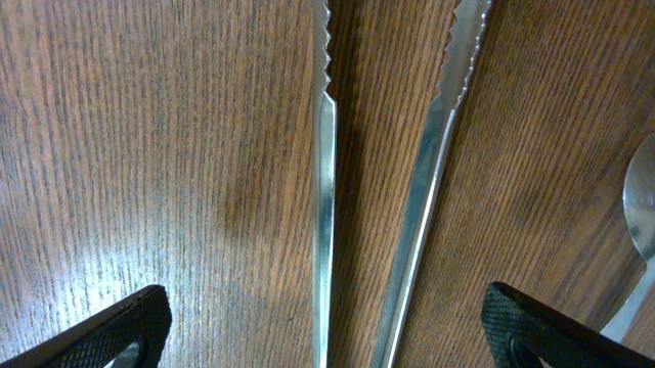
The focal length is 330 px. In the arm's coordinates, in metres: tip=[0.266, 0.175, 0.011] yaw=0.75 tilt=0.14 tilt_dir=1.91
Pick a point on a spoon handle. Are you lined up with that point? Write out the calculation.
Spoon handle: pixel (615, 330)
Going straight down, the gripper lands at: (321, 258)
Gap right in the image ≈ 0.122 m
Gap up in the image ≈ -0.037 m
Image right, in the arm's axes = (cos(yaw), sin(yaw)) = (cos(0.75), sin(0.75)) = (0.732, 0.682)
Image up, in the arm's axes = (-sin(yaw), cos(yaw)) = (-0.682, 0.732)
Move = gap right × image right + gap up × image up = 0.122 × (0.732, 0.682) + (-0.037) × (-0.682, 0.732) = (0.115, 0.056) m
Target = tip + move = (0.266, 0.175) + (0.115, 0.056) = (0.381, 0.231) m
Distance to move = √(0.115² + 0.056²) = 0.128 m
Lined up (within 0.02 m)? 0.128 ≥ 0.02, so no
